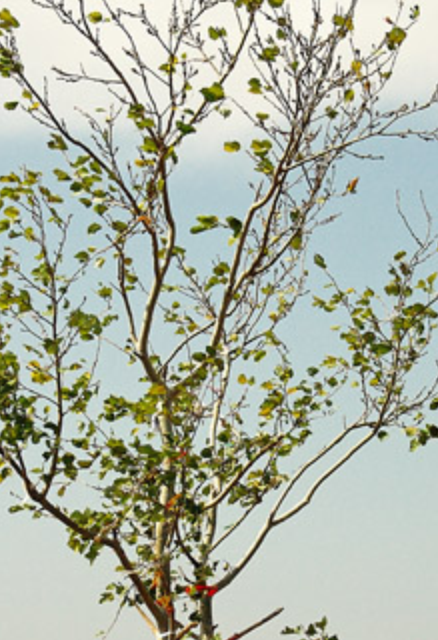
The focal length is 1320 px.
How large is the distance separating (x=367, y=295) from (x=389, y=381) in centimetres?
65

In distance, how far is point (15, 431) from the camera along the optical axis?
8.10 metres

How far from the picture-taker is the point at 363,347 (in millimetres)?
9277

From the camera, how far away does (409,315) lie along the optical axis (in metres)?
9.20

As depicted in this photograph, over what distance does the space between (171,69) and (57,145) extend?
0.94 metres

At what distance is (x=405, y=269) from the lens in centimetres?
931

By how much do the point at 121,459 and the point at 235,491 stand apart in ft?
3.72

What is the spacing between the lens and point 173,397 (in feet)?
28.4

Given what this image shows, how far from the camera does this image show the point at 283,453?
922 cm

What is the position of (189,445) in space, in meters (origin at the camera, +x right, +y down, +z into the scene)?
(-0.20, 0.83, 8.72)

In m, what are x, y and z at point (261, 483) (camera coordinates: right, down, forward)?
(0.30, 1.15, 9.24)

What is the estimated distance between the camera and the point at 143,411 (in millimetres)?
8380

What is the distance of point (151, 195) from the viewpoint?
8.95 m

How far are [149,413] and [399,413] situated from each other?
185 centimetres

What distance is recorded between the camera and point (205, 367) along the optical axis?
8995 mm

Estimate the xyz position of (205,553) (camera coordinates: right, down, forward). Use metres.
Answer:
(-0.10, 1.60, 8.97)
